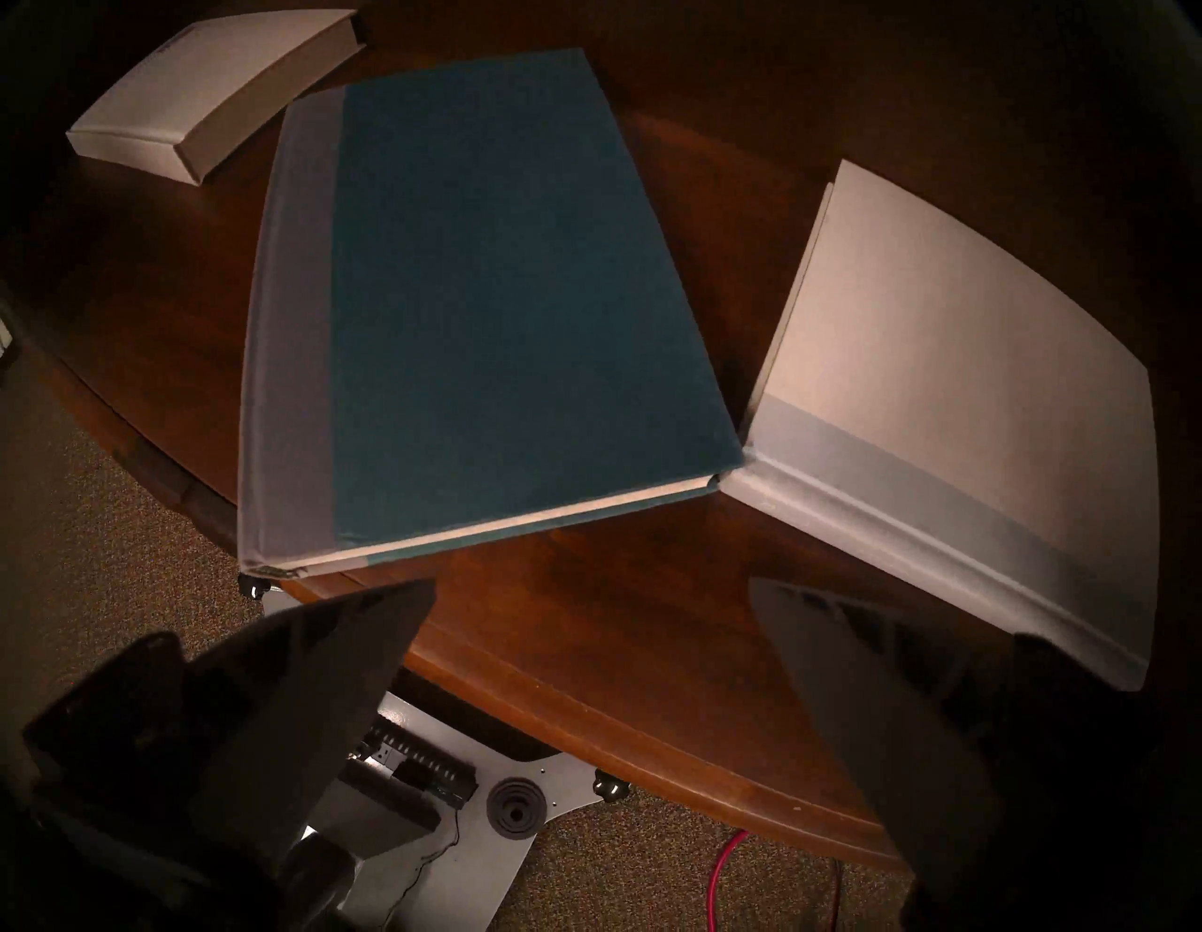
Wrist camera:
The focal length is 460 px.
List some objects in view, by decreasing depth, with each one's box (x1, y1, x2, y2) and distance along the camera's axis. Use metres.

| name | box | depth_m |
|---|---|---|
| white paperback book | [721, 161, 1159, 690] | 0.166 |
| teal hardcover book | [239, 50, 741, 575] | 0.154 |

